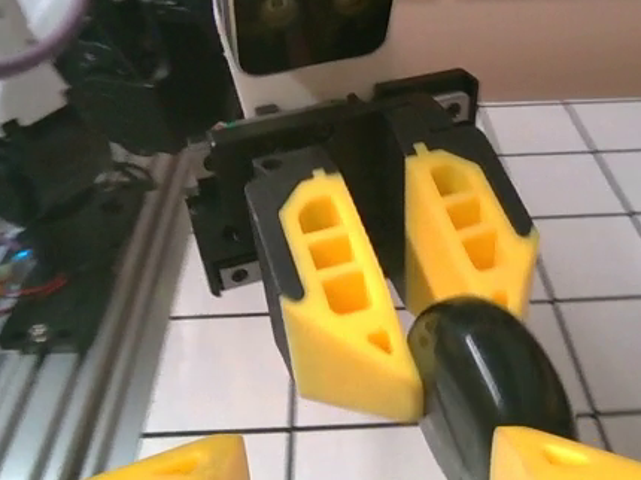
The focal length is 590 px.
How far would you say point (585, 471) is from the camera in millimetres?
71

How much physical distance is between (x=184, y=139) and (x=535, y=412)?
0.711ft

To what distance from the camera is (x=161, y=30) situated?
0.806 feet

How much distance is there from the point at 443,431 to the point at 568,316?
355 millimetres

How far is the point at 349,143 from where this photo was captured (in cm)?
18.1

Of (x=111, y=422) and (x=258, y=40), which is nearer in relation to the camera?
(x=258, y=40)

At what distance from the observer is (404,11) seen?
0.68 metres

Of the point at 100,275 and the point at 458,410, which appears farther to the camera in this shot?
the point at 100,275

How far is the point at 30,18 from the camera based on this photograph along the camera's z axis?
274 millimetres

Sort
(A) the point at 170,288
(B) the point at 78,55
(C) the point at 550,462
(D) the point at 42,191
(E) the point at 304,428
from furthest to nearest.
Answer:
(A) the point at 170,288 > (D) the point at 42,191 > (E) the point at 304,428 > (B) the point at 78,55 > (C) the point at 550,462

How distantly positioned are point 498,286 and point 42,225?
405 millimetres

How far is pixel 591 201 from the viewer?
53.4 cm

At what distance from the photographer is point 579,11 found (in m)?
0.68

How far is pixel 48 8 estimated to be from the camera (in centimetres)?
26.3

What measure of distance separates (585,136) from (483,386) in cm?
58.3

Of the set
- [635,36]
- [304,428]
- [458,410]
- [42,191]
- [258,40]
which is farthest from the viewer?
[635,36]

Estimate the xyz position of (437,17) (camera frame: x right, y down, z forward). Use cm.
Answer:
(13.8, -26.2, 68.6)

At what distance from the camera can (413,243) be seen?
170 mm

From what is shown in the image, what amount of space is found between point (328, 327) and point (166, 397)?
0.31 m

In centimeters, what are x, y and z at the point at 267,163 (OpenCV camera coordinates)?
(-1.5, -2.2, 16.7)

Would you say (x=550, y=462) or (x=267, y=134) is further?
(x=267, y=134)

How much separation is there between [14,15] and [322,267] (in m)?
0.33

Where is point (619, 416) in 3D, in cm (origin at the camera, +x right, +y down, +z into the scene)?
(19.6, 11.6, 37.3)
